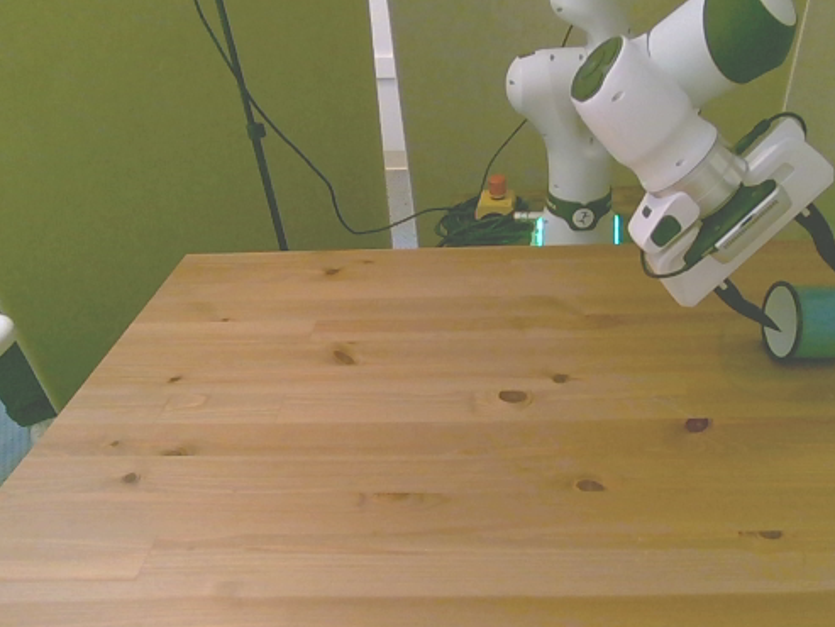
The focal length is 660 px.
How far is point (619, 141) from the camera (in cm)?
61.1
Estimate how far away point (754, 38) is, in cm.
57.4
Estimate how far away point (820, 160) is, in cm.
63.8
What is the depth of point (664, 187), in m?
0.63
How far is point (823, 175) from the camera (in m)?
0.64
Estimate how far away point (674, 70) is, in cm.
62.8
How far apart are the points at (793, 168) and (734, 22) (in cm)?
15.6
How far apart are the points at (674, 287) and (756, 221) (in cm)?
10.1
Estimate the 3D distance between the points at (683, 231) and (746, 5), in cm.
20.5
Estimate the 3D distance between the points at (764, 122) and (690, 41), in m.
0.11
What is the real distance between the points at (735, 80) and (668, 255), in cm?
17.4
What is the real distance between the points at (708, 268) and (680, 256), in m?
0.03
